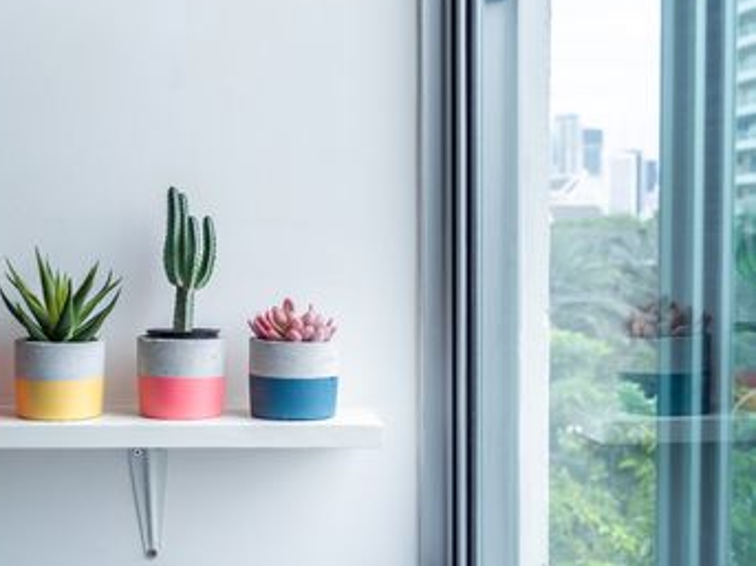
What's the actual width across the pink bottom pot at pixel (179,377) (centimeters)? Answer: about 8.1 centimeters
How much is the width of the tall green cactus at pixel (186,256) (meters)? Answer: about 0.047 meters
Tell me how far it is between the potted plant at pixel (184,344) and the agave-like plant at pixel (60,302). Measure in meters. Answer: about 0.120 meters
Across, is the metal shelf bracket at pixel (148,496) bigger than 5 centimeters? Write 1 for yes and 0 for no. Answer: 0
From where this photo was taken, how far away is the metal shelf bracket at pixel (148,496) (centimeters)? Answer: about 146.4 centimeters
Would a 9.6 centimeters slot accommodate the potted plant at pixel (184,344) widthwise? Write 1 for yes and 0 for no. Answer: 1
